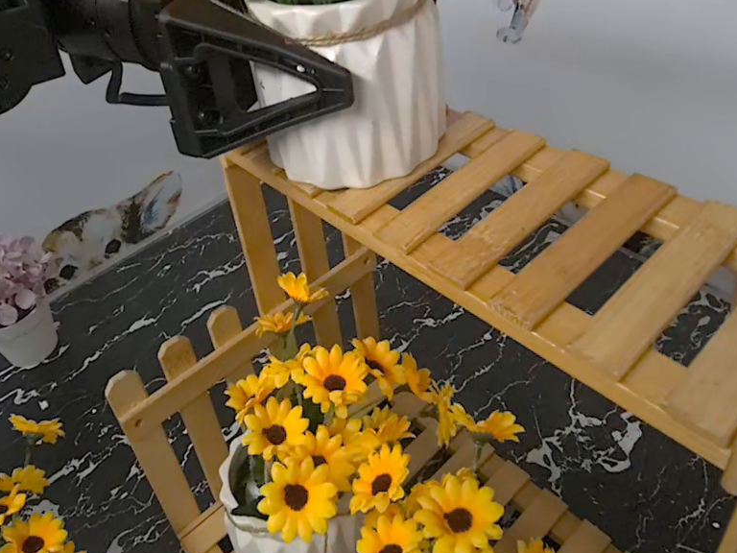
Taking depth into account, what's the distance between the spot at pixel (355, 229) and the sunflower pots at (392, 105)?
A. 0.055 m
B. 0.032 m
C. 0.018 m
A. 0.055 m
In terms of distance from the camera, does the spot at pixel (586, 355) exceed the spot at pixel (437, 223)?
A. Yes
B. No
B. No
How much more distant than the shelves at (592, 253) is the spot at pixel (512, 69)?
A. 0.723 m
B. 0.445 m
B. 0.445 m
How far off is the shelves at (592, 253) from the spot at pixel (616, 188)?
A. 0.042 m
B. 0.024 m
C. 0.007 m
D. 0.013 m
A. 0.042 m
